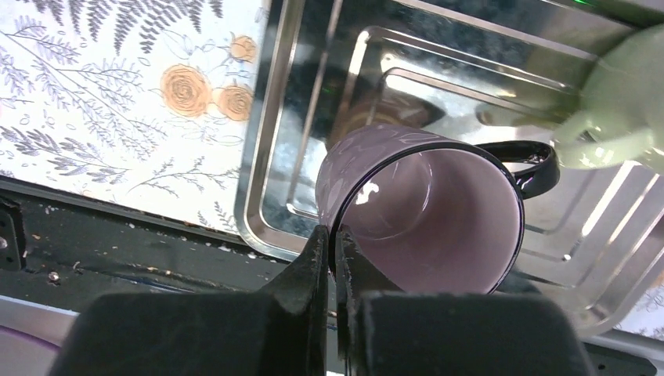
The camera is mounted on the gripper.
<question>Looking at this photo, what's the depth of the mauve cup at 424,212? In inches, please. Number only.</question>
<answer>8.5</answer>
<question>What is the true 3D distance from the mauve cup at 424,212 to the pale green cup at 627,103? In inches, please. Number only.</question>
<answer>5.0</answer>
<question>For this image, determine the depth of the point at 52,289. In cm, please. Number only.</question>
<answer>33.8</answer>
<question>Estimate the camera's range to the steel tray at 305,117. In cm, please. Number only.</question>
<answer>25.7</answer>
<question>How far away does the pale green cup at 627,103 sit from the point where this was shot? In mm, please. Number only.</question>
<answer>188</answer>
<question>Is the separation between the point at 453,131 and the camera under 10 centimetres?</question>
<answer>nope</answer>
